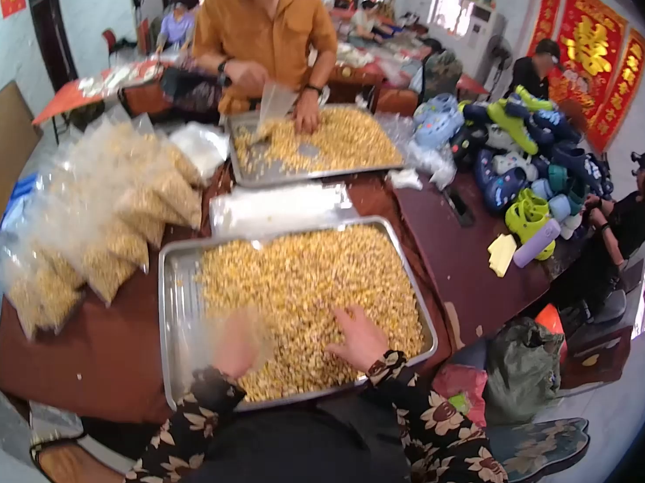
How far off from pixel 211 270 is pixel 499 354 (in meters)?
1.273

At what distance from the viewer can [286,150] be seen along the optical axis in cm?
86.3

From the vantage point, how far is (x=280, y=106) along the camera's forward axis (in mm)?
837

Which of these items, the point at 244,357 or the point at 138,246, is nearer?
the point at 244,357

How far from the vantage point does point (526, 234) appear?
82.0 cm

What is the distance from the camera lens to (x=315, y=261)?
1.866ft

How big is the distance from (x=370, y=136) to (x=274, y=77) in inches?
15.30

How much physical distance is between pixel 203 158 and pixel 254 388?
715 mm

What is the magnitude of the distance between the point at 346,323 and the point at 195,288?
14.12 inches

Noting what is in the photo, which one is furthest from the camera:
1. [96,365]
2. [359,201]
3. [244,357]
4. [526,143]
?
[526,143]

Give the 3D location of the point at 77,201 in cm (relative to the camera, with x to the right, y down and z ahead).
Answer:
(-62.5, -9.4, 47.5)

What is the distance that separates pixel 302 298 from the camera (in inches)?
20.55

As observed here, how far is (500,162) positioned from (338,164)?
2.508 ft

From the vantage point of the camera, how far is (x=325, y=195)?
0.772m

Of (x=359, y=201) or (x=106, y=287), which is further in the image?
(x=359, y=201)

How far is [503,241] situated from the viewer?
836 mm

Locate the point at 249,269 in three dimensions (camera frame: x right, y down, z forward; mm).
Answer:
(-152, 61, 553)

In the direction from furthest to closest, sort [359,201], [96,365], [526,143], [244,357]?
[526,143] > [359,201] > [96,365] > [244,357]

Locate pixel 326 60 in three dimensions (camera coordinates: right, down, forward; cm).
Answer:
(3.8, -68.8, 86.9)

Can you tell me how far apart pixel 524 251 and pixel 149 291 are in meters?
1.221

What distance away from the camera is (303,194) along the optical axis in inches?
29.47

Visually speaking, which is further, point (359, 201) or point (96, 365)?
point (359, 201)

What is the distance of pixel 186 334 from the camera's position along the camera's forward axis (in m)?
0.506
